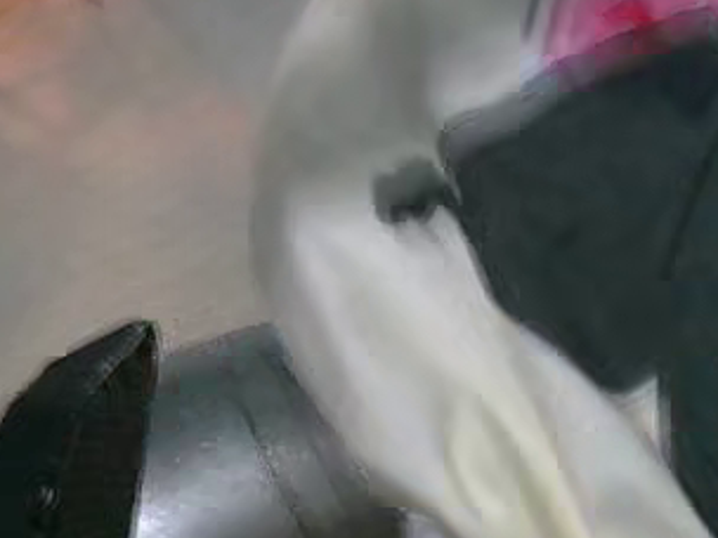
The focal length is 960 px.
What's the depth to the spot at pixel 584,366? 15.9 cm
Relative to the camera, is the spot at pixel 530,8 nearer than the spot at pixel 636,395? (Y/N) N
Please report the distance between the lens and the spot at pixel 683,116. 16.5 cm
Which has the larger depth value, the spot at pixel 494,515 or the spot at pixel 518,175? The spot at pixel 518,175
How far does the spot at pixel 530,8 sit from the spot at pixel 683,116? 4.5 cm
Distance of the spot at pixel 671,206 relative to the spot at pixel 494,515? 5.9 cm
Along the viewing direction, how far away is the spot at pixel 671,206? 16.0 cm
